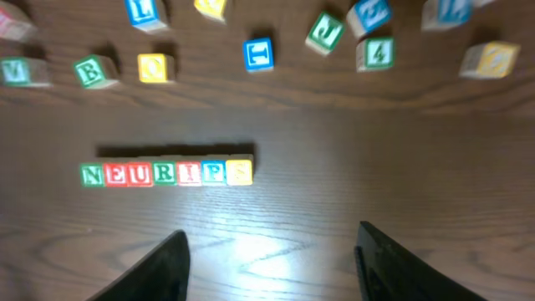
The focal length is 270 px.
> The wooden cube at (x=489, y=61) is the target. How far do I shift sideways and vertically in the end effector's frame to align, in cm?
right by 23.4 centimeters, then up by 3.8 centimeters
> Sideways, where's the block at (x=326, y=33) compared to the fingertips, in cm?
right by 6.3 centimeters
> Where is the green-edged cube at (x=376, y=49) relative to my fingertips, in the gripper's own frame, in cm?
right by 11.6 centimeters, then up by 4.9 centimeters, then forward by 23.1 centimeters
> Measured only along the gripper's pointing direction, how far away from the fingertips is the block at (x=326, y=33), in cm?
23.7 centimeters
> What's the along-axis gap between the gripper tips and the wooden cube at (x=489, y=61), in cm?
22.4 centimeters
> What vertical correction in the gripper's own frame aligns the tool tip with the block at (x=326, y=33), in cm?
up by 6.4 centimeters
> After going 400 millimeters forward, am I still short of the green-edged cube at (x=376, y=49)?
no
